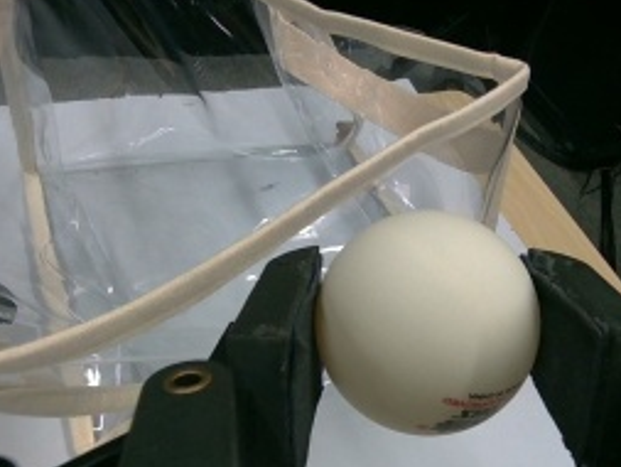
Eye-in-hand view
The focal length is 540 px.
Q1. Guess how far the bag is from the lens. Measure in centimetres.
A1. About 37.7 cm

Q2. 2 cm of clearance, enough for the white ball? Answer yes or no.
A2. No

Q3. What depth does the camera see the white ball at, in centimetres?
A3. About 8.2 cm

